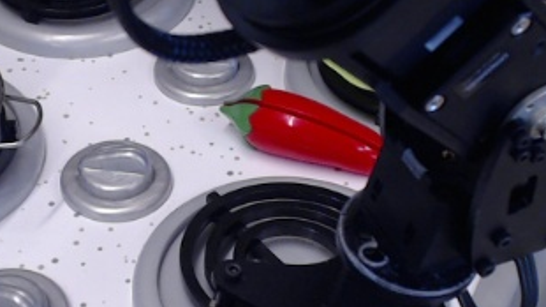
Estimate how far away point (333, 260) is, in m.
0.344
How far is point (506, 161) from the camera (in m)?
0.238
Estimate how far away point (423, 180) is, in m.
0.263
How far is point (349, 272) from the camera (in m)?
0.289
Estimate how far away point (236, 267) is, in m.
0.337
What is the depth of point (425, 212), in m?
0.265
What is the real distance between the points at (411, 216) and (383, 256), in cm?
2.0
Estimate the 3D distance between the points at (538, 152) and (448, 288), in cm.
5.4
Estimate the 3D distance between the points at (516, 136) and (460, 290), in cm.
6.5
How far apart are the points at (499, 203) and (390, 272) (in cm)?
4.2
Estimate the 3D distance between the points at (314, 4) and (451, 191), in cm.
9.7
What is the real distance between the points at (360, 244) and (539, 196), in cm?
5.1
